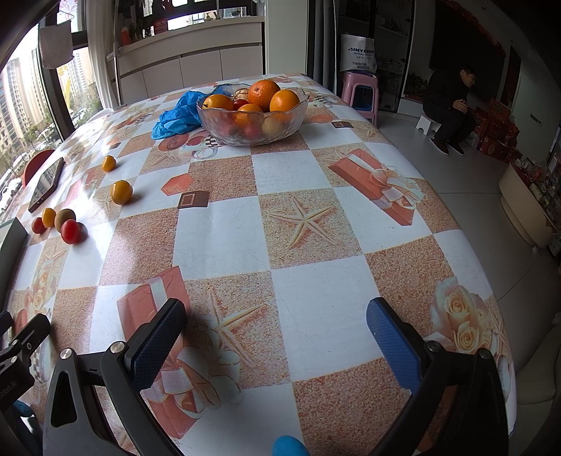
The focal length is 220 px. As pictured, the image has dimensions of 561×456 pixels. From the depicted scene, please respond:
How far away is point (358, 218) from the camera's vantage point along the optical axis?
15.0 cm

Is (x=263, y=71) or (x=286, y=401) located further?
(x=263, y=71)

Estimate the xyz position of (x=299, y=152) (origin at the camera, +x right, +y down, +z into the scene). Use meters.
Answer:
(0.024, -0.089, 0.206)

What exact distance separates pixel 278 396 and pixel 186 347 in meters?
0.05

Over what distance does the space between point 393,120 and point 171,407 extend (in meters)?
2.39

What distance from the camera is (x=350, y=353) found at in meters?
0.10

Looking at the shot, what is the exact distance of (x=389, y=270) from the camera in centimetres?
12.3

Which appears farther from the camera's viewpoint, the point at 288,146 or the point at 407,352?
the point at 288,146

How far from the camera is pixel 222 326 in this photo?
10.7 centimetres

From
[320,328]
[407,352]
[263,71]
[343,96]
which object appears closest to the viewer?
[407,352]

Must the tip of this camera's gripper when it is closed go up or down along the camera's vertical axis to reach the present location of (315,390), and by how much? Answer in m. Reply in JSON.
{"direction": "down", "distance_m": 0.037}

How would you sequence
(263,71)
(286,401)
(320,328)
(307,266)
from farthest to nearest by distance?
(263,71)
(307,266)
(320,328)
(286,401)

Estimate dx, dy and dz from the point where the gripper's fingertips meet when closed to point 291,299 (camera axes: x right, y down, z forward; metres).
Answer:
(0.008, -0.003, -0.013)

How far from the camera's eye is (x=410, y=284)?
116 millimetres

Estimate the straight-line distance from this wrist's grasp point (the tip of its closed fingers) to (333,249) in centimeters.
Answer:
4.7

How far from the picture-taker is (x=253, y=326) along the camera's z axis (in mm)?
107

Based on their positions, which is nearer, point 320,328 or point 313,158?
point 320,328

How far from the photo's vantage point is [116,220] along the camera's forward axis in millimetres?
153

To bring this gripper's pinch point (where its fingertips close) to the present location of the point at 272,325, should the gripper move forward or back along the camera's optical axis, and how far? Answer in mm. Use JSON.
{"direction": "back", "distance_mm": 22}

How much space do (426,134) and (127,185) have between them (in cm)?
235.8

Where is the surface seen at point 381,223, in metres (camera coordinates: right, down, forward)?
(0.079, -0.012, 0.146)

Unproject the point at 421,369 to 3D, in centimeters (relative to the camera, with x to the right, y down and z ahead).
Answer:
(5.0, 4.4, 5.1)

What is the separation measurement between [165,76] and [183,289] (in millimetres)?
1633

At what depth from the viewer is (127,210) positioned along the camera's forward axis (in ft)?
0.52

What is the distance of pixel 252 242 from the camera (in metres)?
0.14

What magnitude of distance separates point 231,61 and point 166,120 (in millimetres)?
1333

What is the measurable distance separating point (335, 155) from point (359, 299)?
5.86 inches
